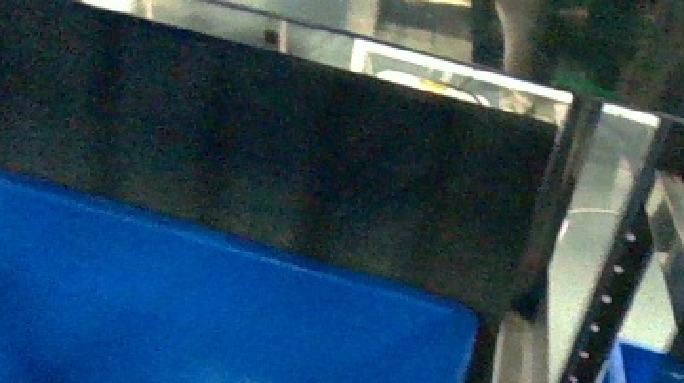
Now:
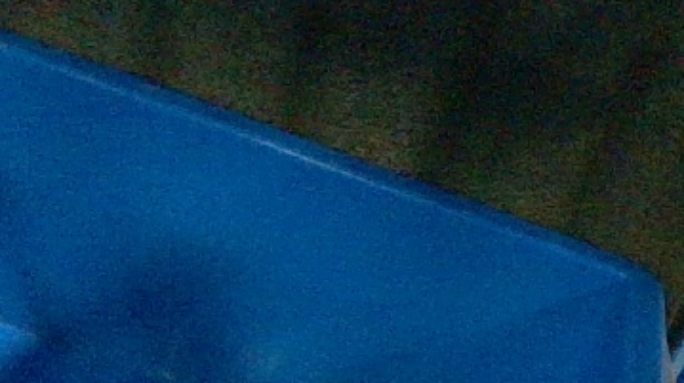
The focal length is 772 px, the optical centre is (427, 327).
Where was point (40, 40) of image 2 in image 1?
[22, 173]
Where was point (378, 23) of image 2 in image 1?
[259, 146]
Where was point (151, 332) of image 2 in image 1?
out of view
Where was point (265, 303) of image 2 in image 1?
[198, 352]
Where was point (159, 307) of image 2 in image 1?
[119, 363]
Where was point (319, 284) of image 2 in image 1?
[235, 334]
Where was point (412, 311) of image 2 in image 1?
[305, 348]
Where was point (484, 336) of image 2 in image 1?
[359, 362]
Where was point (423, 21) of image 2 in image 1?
[290, 143]
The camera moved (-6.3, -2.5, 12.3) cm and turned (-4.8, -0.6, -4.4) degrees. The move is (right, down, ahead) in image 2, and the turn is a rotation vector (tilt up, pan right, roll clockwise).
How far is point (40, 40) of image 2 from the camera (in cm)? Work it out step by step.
Same point in image 1: (22, 173)
Lens distortion: small
Corrected for the turn = (22, 173) rotated by (4.8, 0.6, 4.4) degrees = (39, 74)
Parallax in y = 74 - 40 = 34 px
Pixels from centre = 74 - 327 = -253 px
Depth = (focal length * move down - pixels from centre * move ahead) / parallax = (772 * (-2.5) - (-253) * 12.3) / 34 = (-1930 - (-3111.9)) / 34 = 1181.9 / 34 = 34.8 cm
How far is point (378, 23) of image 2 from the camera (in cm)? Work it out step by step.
Same point in image 1: (259, 146)
Lens distortion: small
Corrected for the turn = (259, 146) rotated by (4.8, 0.6, 4.4) degrees = (281, 64)
Parallax in x = 281 - 378 = -97 px
Pixels from centre = 281 - 427 = -146 px
Depth = (focal length * move right - pixels from centre * move ahead) / parallax = (772 * (-6.3) - (-146) * 12.3) / (-97) = (-4863.6 - (-1795.8)) / (-97) = -3067.8 / (-97) = 31.6 cm
